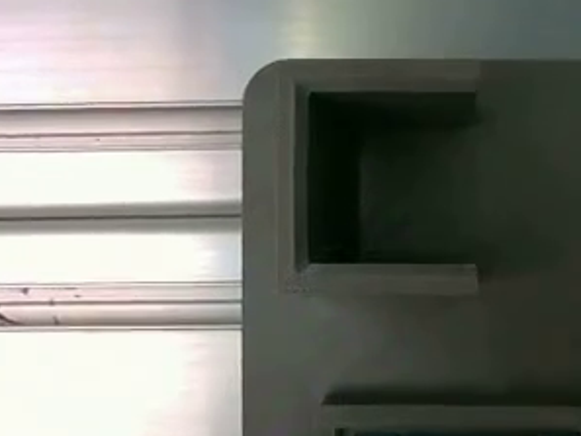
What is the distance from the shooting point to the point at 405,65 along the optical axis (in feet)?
0.419

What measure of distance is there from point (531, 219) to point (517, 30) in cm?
4.2

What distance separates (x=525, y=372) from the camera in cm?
15.7

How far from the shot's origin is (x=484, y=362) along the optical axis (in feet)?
0.519

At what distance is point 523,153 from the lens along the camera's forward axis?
15.8 centimetres

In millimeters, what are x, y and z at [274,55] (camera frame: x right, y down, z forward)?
(-3, -35, 173)

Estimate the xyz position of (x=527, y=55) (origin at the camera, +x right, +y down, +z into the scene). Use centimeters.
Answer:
(5.1, -3.5, 16.4)

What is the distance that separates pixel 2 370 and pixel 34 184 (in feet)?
0.138

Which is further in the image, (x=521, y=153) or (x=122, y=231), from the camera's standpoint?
(x=122, y=231)

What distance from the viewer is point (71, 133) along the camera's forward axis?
0.183 metres

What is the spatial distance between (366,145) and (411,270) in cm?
4.6

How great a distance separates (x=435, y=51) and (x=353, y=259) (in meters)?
0.049

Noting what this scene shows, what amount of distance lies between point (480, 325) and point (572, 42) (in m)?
0.065

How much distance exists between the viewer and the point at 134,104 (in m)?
0.178

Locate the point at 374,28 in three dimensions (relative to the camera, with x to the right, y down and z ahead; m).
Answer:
(0.019, -0.041, 0.169)

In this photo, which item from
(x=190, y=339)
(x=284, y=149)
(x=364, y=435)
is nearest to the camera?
(x=284, y=149)

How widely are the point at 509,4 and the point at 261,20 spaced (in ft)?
0.178

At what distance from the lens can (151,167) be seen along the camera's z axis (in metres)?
0.178

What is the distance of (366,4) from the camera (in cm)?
17.0

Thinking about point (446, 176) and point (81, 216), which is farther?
point (81, 216)

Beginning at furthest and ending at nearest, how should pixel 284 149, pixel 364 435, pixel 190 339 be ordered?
pixel 190 339
pixel 364 435
pixel 284 149

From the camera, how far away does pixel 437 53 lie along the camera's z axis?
167 millimetres
